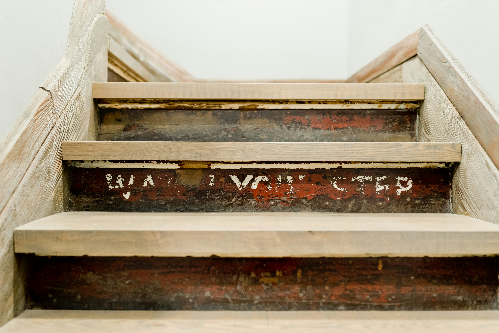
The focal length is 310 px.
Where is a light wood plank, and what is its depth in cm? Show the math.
Position in the image: (257, 150)
Endpoints: (62, 150), (460, 153)
Size in the image = sqrt((460 - 62)^2 + (153 - 150)^2) = 398 px
True size ≈ 90.0 cm
Distance = focal length * true size / size in the image = 310 * 90.0 / 398 = 70.1 cm
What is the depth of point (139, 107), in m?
0.851
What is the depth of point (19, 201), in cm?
59.4
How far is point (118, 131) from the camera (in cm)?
85.4
